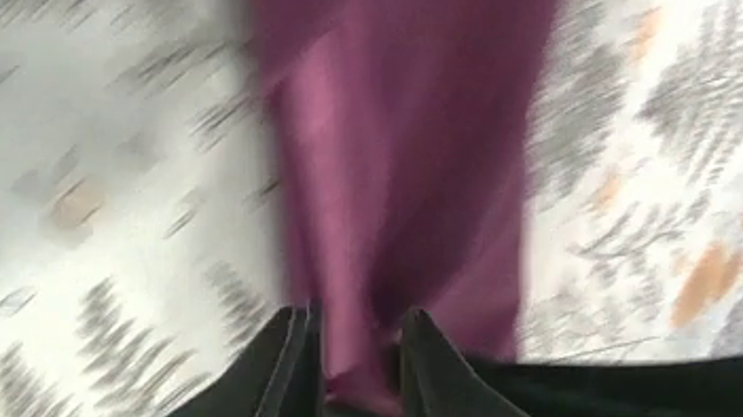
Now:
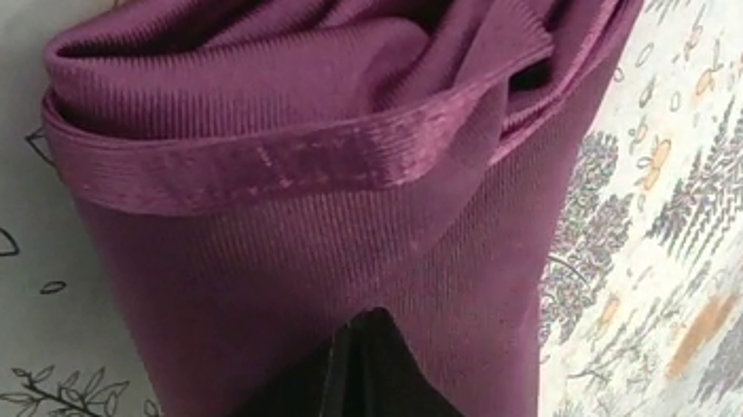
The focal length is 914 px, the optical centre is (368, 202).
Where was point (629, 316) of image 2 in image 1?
[629, 208]
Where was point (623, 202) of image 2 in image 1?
[615, 59]
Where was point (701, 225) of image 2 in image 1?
[696, 138]
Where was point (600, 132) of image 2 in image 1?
out of view
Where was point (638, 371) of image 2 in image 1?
[643, 289]
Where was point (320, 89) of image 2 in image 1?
out of view
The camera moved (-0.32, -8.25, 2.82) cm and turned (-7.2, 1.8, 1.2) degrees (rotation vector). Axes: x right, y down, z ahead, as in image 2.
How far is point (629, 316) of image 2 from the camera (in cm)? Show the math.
Same point in image 1: (629, 208)
Lens distortion: small
With the camera's turn undone = (629, 208) rotated by (7.2, -1.8, -1.2) degrees = (599, 88)
Shift in y = 88 - 316 = -228 px
Pixels from centre = 88 - 202 = -114 px
Depth = (focal length * move down - pixels from centre * move ahead) / shift = (914 * (-8.25) - (-114) * 2.82) / (-228) = (-7540.5 - (-321.48)) / (-228) = -7219.02 / (-228) = 31.7 cm
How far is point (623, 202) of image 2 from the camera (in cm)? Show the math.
Same point in image 1: (615, 59)
Lens distortion: small
With the camera's turn undone = (615, 59) rotated by (7.2, -1.8, -1.2) degrees = (587, -65)
Shift in y = -65 - 202 = -267 px
Pixels from centre = -65 - 202 = -267 px
Depth = (focal length * move down - pixels from centre * move ahead) / shift = (914 * (-8.25) - (-267) * 2.82) / (-267) = (-7540.5 - (-752.94)) / (-267) = -6787.56 / (-267) = 25.4 cm
